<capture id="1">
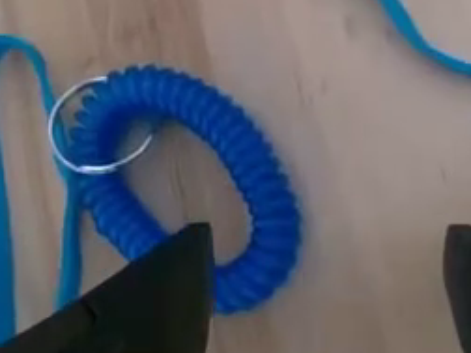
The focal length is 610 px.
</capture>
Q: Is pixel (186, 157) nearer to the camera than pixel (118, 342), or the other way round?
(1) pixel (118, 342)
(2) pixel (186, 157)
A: (1)
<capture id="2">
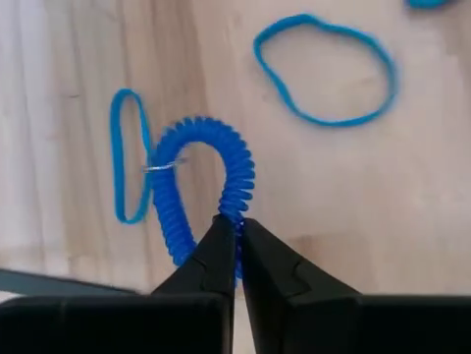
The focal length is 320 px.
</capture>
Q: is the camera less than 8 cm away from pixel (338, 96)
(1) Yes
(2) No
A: (2)
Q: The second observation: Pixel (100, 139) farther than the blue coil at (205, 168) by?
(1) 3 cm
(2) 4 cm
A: (1)
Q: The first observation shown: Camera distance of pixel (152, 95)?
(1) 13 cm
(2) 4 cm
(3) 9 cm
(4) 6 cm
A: (1)
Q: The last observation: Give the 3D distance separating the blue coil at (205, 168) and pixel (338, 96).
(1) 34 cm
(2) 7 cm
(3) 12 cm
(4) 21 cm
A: (2)
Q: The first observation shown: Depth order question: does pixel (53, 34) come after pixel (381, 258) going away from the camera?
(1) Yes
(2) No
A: (1)
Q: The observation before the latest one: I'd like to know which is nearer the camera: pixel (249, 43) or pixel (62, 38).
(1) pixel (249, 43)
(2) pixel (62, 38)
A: (1)
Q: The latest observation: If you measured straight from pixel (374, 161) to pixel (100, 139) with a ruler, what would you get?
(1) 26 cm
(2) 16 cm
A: (2)
